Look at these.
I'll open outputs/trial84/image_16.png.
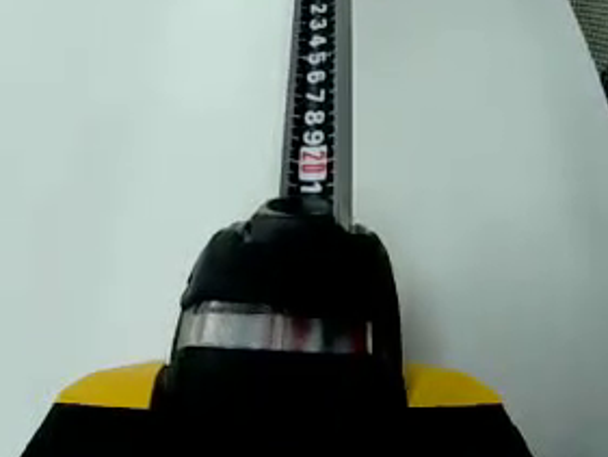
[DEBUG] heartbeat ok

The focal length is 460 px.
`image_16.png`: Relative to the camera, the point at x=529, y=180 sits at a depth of 17.4 centimetres.
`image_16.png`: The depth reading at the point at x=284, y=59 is 20.0 centimetres.
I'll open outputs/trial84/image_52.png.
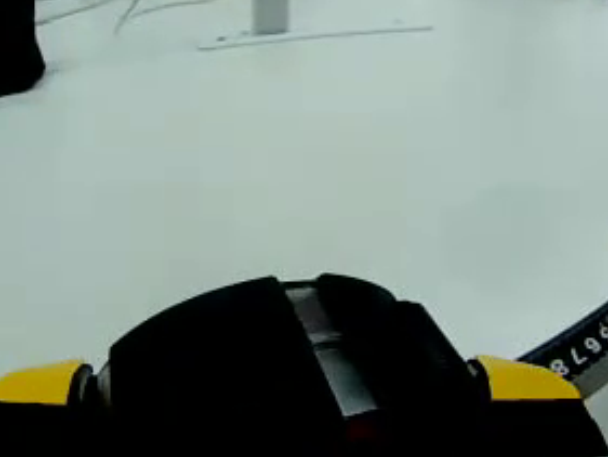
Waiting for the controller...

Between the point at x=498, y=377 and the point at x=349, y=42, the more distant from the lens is the point at x=349, y=42.
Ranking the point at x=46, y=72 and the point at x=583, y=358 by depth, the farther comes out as the point at x=46, y=72.
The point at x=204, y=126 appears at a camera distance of 31.8 centimetres.
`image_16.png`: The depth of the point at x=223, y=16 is 21.3 centimetres.
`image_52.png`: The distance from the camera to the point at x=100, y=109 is 34.3 centimetres.
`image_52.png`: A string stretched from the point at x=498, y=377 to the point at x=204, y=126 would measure 27.6 centimetres.
